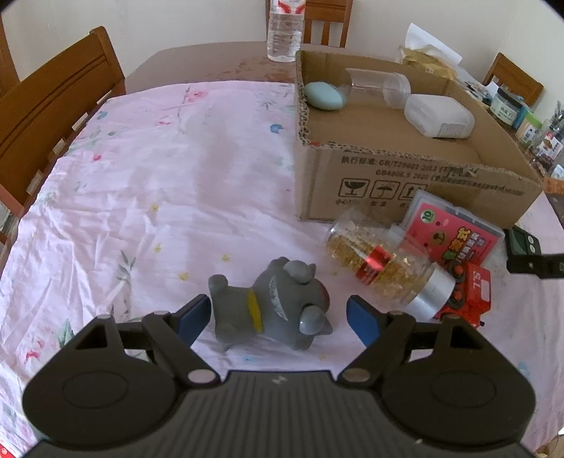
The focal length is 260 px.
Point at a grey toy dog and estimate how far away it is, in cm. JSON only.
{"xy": [271, 307], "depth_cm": 13.2}
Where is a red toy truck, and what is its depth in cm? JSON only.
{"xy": [469, 292], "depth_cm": 15.2}
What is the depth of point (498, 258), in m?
0.20
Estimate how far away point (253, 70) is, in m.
0.39
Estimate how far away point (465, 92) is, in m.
0.27
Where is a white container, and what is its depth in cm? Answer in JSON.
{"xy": [439, 116], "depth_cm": 24.9}
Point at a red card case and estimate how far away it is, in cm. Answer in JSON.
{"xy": [454, 236], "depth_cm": 17.2}
